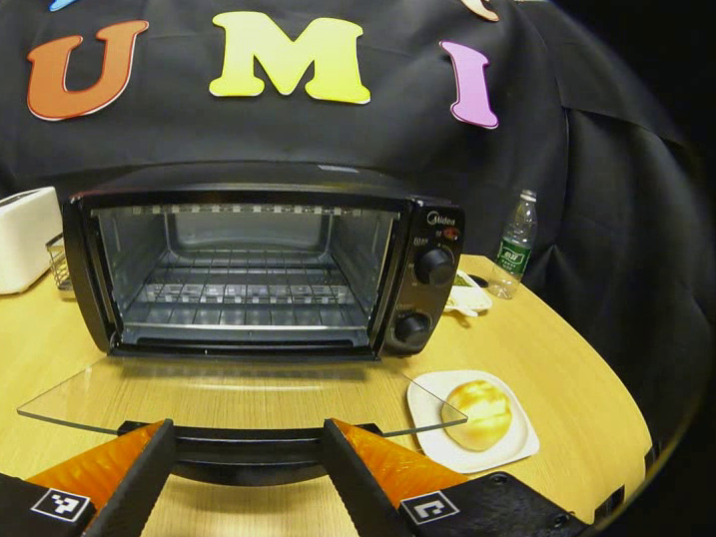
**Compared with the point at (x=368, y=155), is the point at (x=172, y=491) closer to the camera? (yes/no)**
yes

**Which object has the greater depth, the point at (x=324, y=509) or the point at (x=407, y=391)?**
point at (x=407, y=391)

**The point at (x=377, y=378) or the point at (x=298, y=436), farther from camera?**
point at (x=377, y=378)

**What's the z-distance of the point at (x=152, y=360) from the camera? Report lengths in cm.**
25.1

